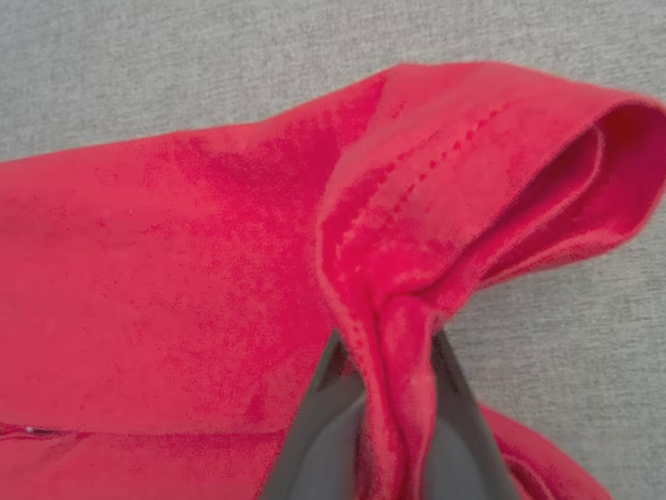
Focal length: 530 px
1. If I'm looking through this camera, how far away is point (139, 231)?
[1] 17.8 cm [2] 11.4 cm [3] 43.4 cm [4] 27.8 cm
1
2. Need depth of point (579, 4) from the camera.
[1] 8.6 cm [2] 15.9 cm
2
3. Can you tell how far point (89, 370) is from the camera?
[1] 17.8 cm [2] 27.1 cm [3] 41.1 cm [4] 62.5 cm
1
